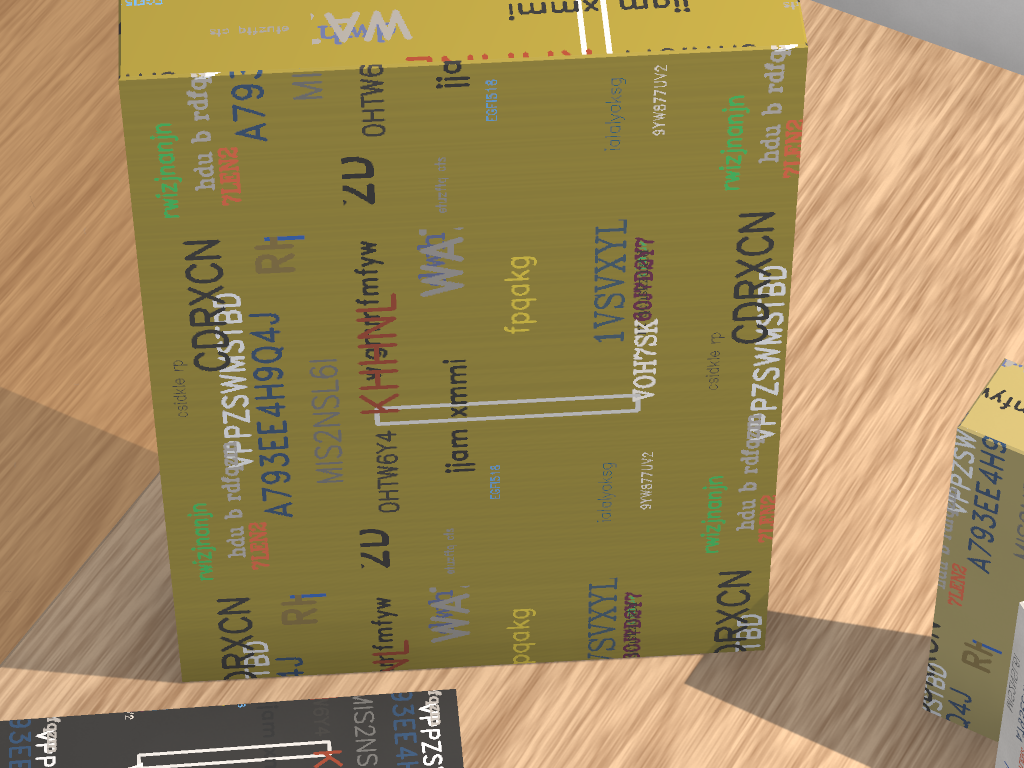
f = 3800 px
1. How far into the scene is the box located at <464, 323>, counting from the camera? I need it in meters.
It's roughly 1.24 meters from the lens.
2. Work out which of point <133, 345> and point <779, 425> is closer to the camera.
Point <779, 425> is in front.
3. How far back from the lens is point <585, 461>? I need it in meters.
Depth: 1.30 meters.
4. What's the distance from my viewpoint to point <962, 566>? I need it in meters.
1.30 meters.
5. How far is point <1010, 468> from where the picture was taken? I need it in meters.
Its depth is about 1.25 meters.
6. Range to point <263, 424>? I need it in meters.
1.27 meters or so.
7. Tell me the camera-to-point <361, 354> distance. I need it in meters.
Approximately 1.25 meters.
